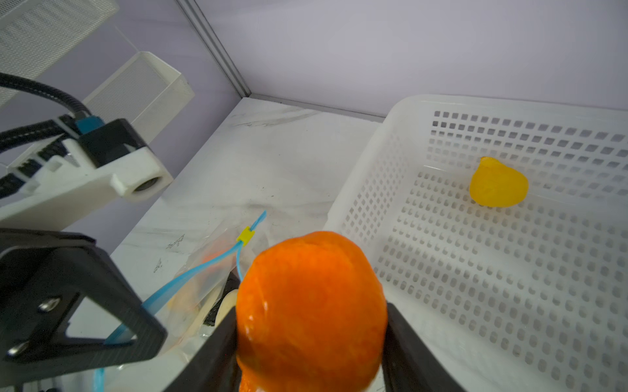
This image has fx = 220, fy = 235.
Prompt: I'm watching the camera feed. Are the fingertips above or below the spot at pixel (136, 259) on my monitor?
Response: In the frame, the fingertips are below the spot at pixel (136, 259).

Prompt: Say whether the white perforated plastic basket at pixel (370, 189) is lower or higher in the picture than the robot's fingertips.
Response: The white perforated plastic basket at pixel (370, 189) is higher in the picture.

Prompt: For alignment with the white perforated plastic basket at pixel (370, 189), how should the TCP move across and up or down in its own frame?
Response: The alignment correction needed for the white perforated plastic basket at pixel (370, 189) in the gripper frame is 8.1 cm to the right and 4.1 cm down.

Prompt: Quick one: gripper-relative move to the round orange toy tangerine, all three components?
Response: 0.1 cm to the right, 2.1 cm up and 1.1 cm back to get there.

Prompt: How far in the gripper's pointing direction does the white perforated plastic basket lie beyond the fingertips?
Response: Approximately 19.3 cm.

